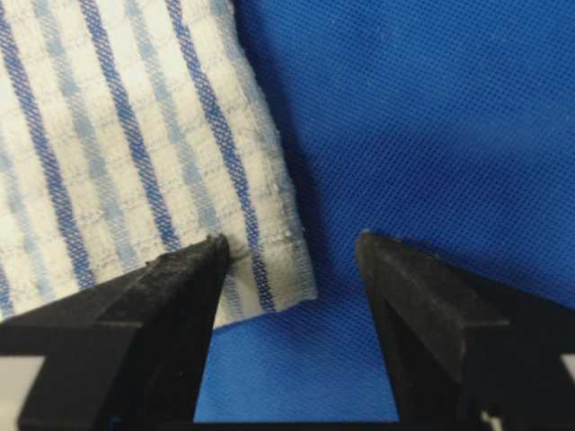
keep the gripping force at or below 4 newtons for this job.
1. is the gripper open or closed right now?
it's open
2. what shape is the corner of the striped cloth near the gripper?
it's a rounded corner.
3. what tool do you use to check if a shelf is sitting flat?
a spirit level
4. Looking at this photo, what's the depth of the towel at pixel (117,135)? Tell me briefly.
Maybe 15.0 centimetres.
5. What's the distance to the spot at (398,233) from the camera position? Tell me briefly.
Approximately 15.2 centimetres.
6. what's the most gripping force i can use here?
you can use up to 4 newtons.
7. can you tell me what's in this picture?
a pale cloth with blue stripes lies on plain blue fabric, with two dark gripper fingers reaching in from the bottom.
